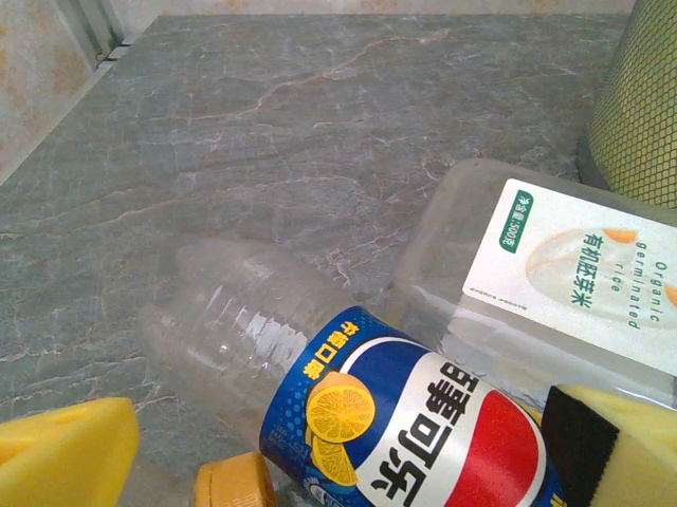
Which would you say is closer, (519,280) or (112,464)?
(112,464)

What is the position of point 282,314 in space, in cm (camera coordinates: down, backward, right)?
(1.9, -13.5, -1.6)

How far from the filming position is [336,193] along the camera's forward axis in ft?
0.789

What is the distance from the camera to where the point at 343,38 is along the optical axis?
0.362 meters

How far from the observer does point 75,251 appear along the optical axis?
22.5cm

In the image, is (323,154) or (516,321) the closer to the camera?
(516,321)

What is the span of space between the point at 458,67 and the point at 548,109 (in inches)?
3.11

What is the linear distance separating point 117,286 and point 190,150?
10.9 centimetres

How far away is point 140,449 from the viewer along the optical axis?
6.25 inches

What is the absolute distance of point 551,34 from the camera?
345 millimetres

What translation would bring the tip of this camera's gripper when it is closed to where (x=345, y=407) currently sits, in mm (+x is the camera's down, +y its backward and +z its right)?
(5, -13, 2)

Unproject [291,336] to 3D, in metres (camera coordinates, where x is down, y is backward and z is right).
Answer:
(0.025, -0.126, -0.013)

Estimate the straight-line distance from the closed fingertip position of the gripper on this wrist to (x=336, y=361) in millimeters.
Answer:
20

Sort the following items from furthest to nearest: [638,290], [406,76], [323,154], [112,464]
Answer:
[406,76], [323,154], [638,290], [112,464]

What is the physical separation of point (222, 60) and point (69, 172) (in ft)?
0.519

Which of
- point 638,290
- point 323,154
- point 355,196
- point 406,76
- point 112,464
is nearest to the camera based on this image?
point 112,464

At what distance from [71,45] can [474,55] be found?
0.386 metres

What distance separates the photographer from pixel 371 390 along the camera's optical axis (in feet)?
0.350

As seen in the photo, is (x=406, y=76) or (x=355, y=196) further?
(x=406, y=76)

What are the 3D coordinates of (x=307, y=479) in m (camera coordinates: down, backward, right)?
(0.061, -0.111, -0.007)

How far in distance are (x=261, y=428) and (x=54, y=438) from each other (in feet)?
0.186

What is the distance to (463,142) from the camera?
0.264 meters

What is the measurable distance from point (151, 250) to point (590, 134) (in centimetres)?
25.3

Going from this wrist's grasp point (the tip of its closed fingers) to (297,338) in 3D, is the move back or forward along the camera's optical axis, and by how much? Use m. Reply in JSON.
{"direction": "forward", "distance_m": 0.031}

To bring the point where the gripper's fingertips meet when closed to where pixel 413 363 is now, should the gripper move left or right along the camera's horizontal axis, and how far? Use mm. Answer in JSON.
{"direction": "right", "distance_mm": 20}

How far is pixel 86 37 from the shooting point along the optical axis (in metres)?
0.414

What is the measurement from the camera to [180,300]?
0.658 feet
